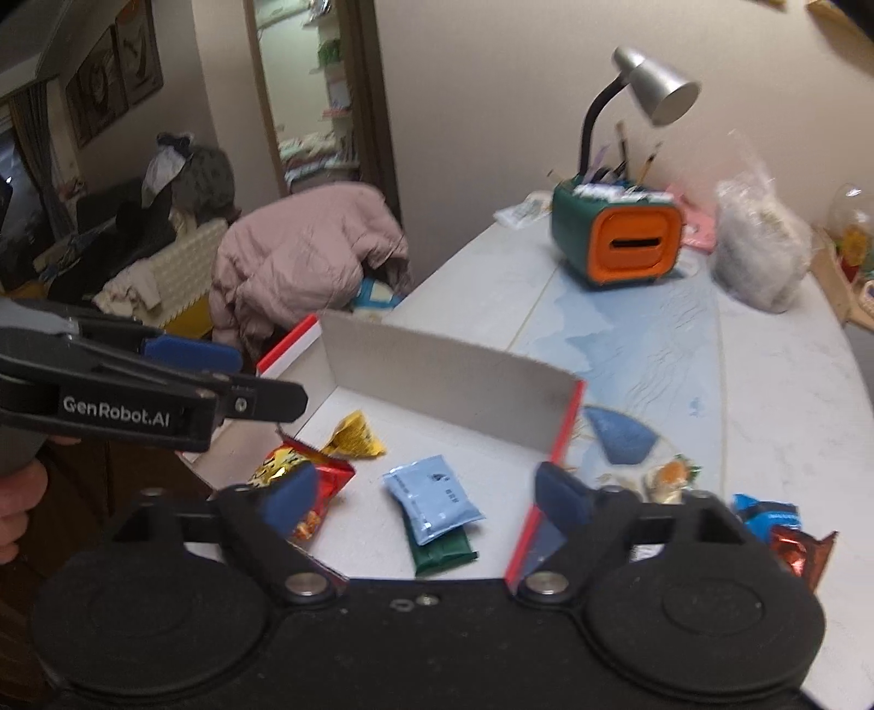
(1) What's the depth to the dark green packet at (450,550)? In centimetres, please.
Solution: 30.7 centimetres
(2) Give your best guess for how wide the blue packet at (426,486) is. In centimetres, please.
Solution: 5.2 centimetres
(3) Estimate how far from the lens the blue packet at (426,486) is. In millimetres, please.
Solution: 336 millimetres
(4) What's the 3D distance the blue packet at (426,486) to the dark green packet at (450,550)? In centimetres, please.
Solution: 5.9 centimetres
